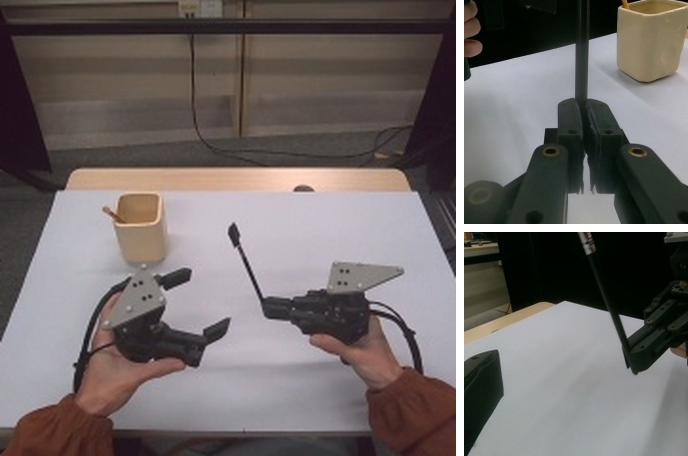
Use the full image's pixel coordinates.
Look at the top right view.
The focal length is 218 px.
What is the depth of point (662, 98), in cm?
31.5
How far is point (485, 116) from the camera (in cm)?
33.9
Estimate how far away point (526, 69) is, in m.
0.458
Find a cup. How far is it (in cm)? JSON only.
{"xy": [652, 39], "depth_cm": 30.4}
